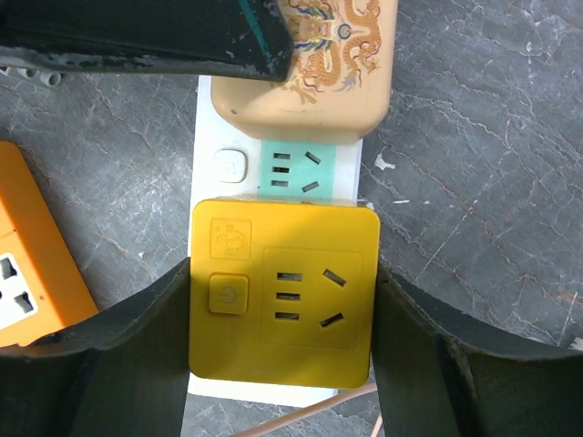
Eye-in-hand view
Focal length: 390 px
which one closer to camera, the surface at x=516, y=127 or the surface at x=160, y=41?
The surface at x=160, y=41 is nearer.
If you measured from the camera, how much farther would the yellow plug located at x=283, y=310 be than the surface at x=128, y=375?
The yellow plug located at x=283, y=310 is farther by 4.3 centimetres.
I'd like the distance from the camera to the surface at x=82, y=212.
Its depth is about 22.1 centimetres.
